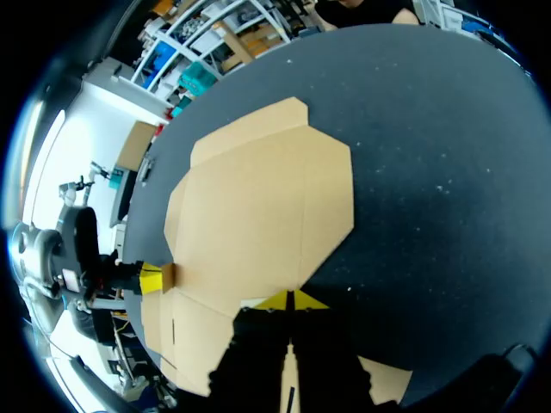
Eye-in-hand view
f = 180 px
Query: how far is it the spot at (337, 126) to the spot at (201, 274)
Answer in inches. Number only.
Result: 7.8
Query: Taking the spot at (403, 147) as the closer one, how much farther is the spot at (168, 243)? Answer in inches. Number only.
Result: 4.9
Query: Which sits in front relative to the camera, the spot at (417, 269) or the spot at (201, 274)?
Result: spot at (417, 269)
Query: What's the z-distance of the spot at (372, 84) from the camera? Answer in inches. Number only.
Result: 4.9
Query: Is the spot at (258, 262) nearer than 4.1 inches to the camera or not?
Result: No
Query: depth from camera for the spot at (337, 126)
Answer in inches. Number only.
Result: 5.2
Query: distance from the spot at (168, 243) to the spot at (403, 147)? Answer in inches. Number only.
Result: 12.0
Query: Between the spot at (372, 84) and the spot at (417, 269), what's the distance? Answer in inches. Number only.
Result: 6.5
